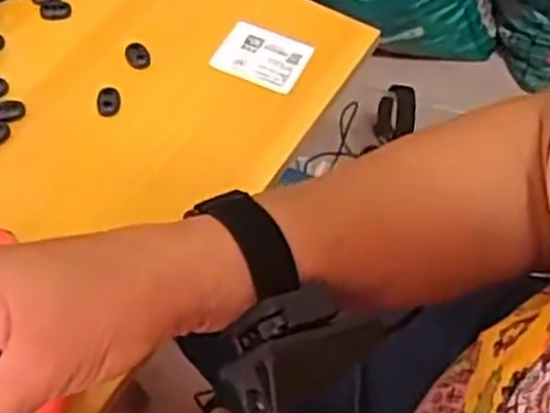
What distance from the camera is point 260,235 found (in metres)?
0.324

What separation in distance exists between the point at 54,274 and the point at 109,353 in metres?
0.035

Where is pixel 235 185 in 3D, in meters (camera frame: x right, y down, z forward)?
(-0.025, -0.013, 0.485)

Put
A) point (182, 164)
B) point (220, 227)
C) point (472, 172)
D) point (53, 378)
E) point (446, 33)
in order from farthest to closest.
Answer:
point (446, 33), point (182, 164), point (472, 172), point (220, 227), point (53, 378)

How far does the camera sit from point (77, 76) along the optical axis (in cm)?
51.1

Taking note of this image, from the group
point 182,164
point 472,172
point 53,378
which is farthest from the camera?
point 182,164

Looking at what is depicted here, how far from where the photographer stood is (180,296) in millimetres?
296

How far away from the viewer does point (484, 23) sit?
120.4 cm

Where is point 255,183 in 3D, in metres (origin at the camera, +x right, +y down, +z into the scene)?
(-0.013, -0.014, 0.486)

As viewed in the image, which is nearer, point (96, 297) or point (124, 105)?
point (96, 297)

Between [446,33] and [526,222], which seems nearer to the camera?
[526,222]

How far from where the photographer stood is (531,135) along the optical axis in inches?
14.64

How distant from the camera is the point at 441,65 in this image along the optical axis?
4.032 feet

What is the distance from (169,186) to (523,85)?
896mm

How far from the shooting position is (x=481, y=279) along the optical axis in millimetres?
382

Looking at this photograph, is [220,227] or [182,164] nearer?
[220,227]

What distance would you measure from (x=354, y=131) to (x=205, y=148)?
2.417ft

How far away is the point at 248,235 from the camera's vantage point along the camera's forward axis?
0.324 metres

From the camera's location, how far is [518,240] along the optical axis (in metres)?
0.376

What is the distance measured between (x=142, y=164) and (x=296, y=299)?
202 millimetres

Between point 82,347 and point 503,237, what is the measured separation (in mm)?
206

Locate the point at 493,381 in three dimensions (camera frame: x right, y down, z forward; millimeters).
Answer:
(79, 64, 287)
